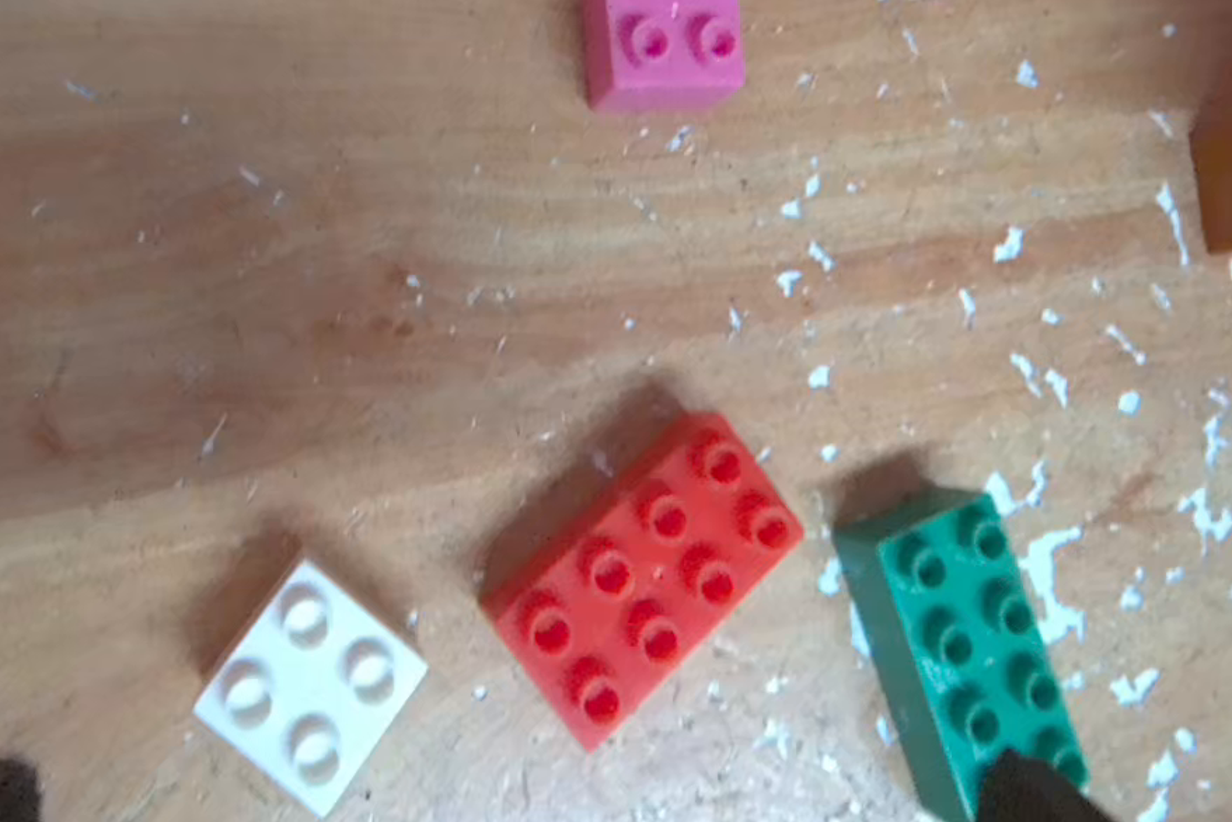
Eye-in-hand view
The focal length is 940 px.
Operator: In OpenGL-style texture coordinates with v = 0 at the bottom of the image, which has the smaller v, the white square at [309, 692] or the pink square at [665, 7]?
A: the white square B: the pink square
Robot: A
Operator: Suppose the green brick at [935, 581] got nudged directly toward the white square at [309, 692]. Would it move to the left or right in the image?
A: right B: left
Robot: B
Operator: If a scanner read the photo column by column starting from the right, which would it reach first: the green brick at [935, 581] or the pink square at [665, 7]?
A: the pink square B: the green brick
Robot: B
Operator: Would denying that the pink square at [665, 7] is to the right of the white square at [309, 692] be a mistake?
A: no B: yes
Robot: B
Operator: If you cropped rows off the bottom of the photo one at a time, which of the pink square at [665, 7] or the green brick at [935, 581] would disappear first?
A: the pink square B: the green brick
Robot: B
